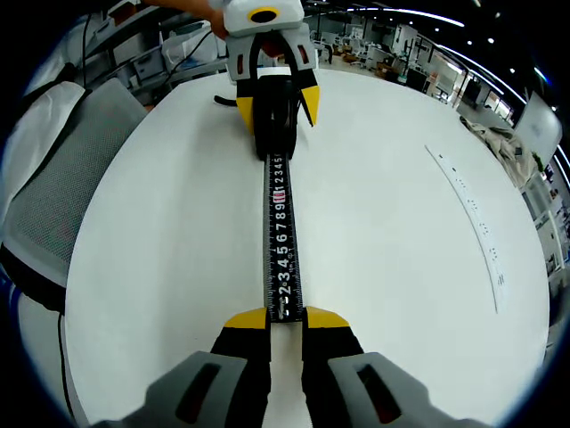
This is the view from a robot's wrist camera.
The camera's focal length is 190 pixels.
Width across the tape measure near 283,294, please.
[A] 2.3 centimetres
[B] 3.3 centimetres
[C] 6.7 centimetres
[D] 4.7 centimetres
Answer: A
